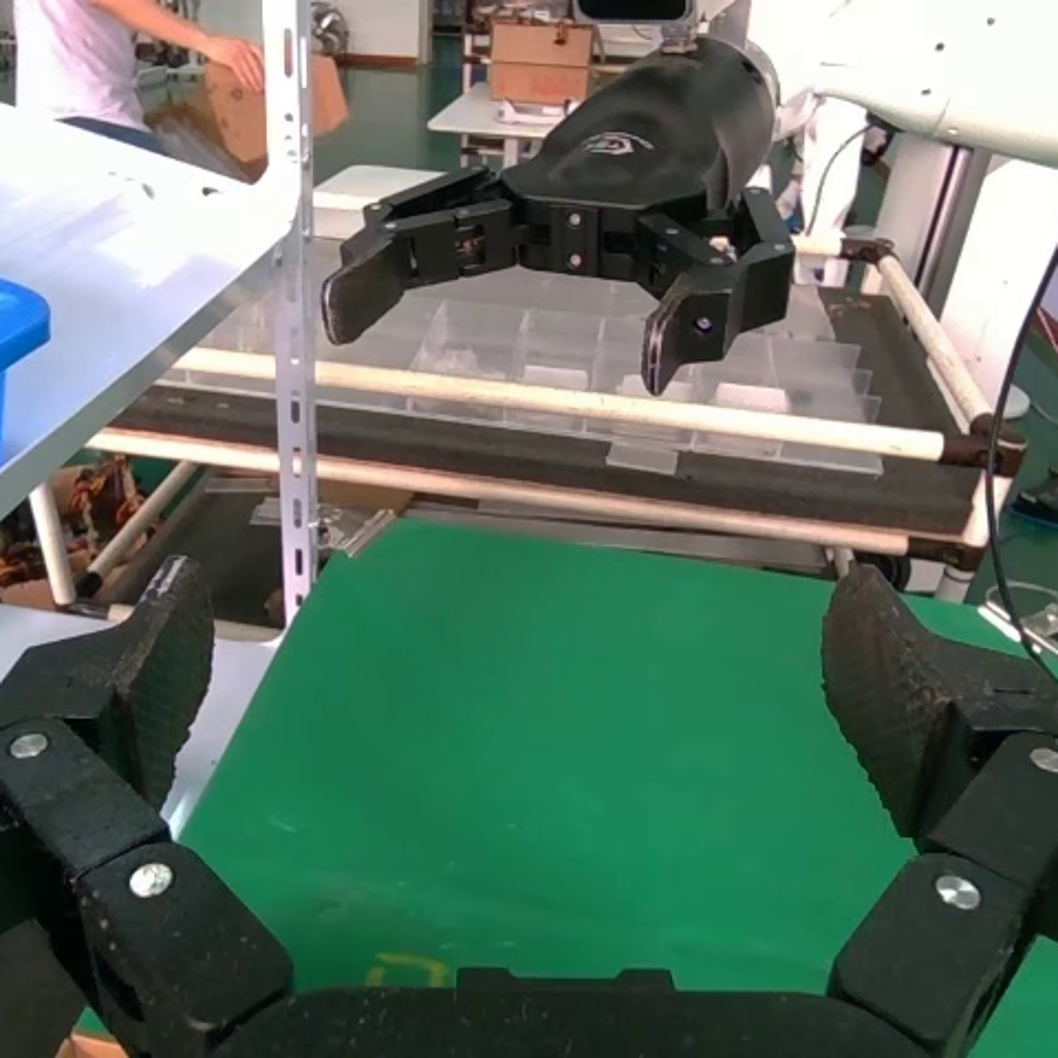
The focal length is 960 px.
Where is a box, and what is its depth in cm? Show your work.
Position in the image: (536, 49)
Endpoints: (493, 60), (590, 65)
Apparent span = sqrt((590 - 493)**2 + (65 - 60)**2) = 97 px
Physical span ~ 32.5 cm
Distance from the camera = focal length * physical span / apparent span = 960 * 32.5 / 97 = 321.6 cm
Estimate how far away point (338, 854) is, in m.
0.54
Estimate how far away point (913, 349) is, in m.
1.18
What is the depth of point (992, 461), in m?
0.85
